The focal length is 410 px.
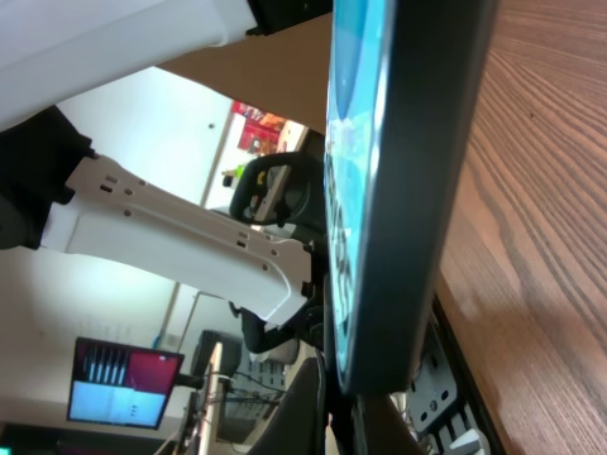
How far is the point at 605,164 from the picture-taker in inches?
11.15

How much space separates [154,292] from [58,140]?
2.624 metres

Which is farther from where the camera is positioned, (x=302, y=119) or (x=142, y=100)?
(x=142, y=100)

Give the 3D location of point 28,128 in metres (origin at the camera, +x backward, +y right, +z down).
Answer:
(-0.280, -0.178, -0.065)

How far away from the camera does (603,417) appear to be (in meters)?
0.238

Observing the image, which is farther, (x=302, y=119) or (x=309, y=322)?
(x=302, y=119)

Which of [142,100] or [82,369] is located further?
[142,100]

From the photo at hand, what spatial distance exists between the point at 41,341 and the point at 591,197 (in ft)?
10.678

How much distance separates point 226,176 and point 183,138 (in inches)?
11.72

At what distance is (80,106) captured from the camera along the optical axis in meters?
2.140

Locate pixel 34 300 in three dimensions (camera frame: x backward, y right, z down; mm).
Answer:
(-2665, -1652, 450)

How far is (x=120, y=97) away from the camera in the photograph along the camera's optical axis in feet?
7.025

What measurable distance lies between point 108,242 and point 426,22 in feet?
1.015

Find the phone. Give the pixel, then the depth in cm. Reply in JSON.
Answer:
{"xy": [409, 190], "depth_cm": 3.4}

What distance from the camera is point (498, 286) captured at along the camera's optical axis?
0.353 meters

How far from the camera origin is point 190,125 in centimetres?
223.0

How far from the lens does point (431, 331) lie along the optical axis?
0.383 m

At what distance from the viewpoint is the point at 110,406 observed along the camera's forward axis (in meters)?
1.562
